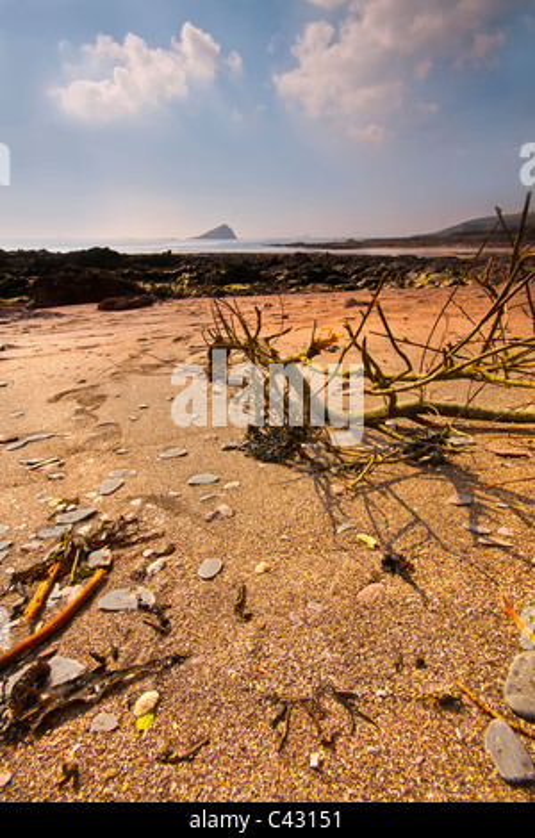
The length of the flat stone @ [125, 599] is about 75 mm.
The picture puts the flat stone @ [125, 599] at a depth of 678 mm.
